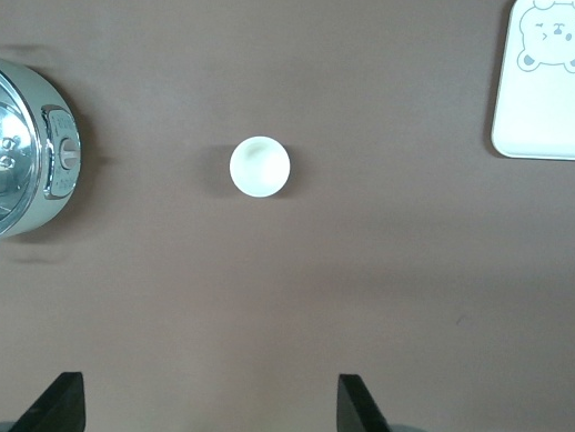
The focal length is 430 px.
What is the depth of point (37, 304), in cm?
69.8
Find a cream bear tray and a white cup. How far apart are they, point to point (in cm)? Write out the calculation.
Cream bear tray: pixel (541, 121), depth ≈ 59.5 cm
White cup: pixel (260, 163), depth ≈ 56.6 cm
Difference across the image ≈ 39.9 cm
Depth difference = 59.5 - 56.6 = 2.9 cm
Straight-line distance = √(difference across the image² + depth difference²) = √(39.9² + 2.9²) = 40.0 cm
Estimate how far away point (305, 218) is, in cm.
64.6
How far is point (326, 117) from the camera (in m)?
0.616
